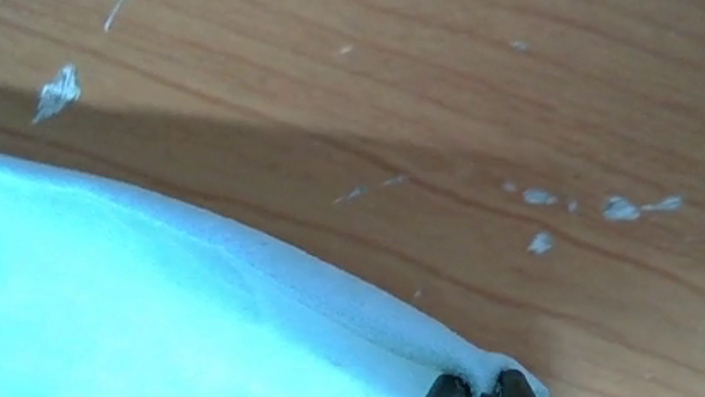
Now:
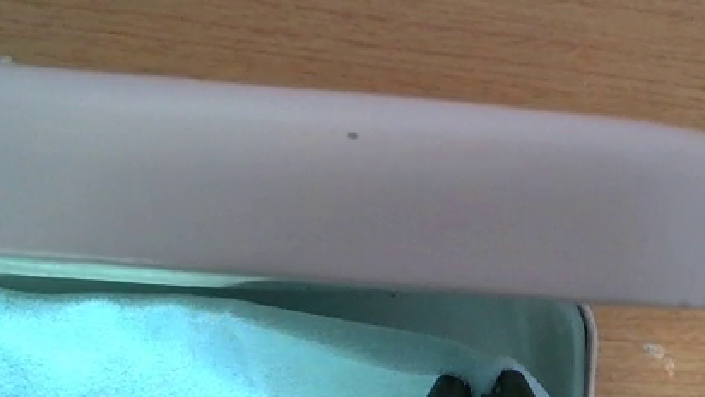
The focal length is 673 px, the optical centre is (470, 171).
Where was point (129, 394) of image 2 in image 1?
out of view
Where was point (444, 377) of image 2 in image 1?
on the gripper
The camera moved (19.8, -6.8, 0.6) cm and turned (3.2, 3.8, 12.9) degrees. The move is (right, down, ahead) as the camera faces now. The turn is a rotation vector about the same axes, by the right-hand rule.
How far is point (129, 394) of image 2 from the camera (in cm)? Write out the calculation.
Same point in image 1: out of view, so can't triangulate
Depth ≈ 12.1 cm
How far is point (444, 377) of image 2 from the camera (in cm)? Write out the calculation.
Same point in image 1: it moves with the camera, so can't triangulate
Depth ≈ 9.0 cm
